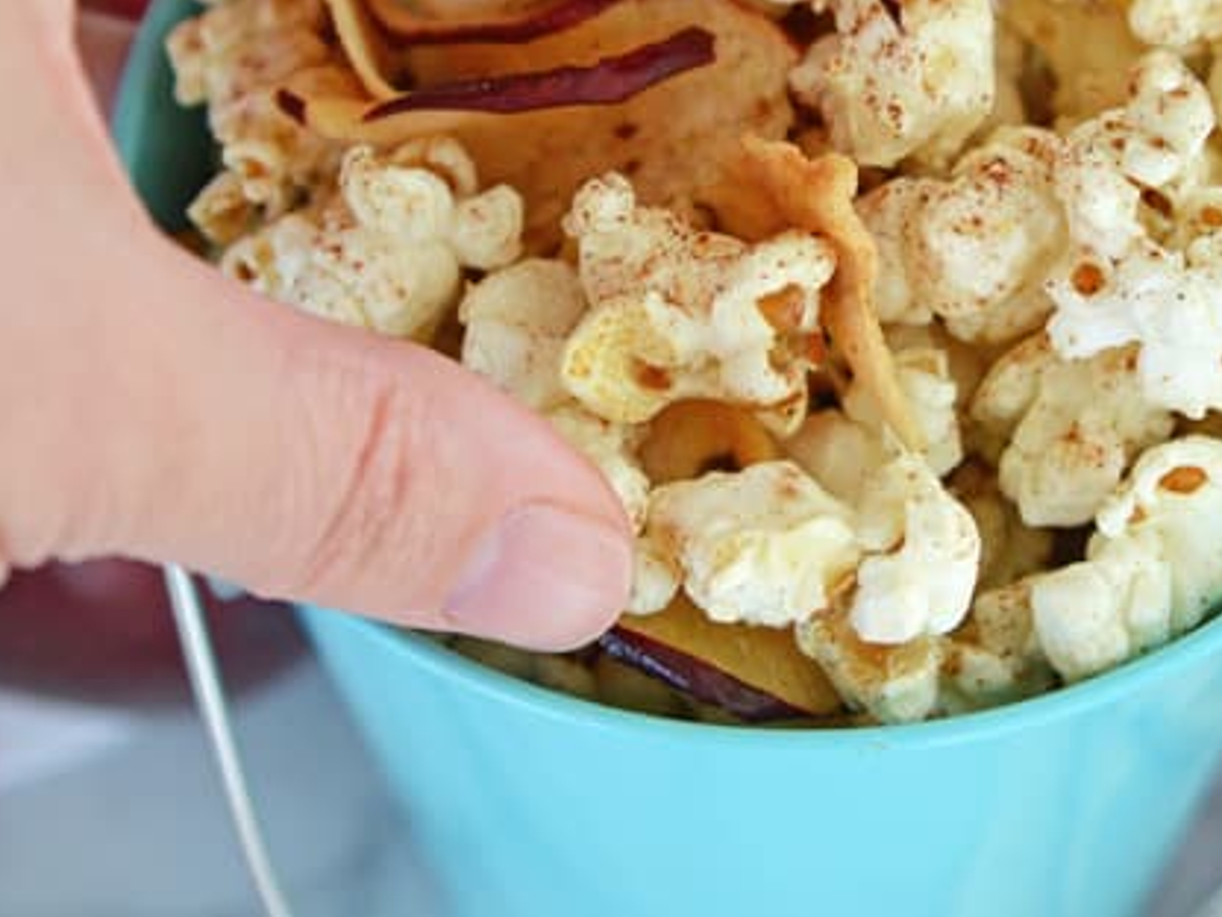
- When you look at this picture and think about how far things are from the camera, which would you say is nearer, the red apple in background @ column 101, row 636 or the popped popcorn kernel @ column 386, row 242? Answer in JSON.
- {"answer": "popped popcorn kernel"}
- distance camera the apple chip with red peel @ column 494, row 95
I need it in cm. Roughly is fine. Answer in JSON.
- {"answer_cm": 33}
